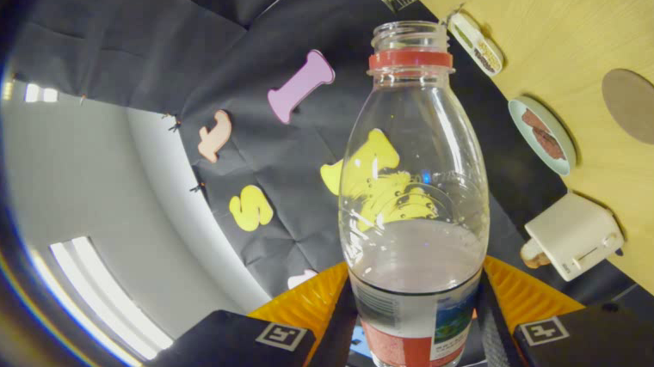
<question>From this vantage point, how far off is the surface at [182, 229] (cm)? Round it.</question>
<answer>202</answer>
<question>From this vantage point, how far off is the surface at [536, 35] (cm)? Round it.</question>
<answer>23</answer>
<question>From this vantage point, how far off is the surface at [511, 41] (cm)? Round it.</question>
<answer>31</answer>
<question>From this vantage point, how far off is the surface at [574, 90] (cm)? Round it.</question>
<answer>24</answer>
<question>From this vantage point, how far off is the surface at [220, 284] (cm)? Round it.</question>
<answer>197</answer>
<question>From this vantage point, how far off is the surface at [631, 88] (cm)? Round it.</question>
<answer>13</answer>
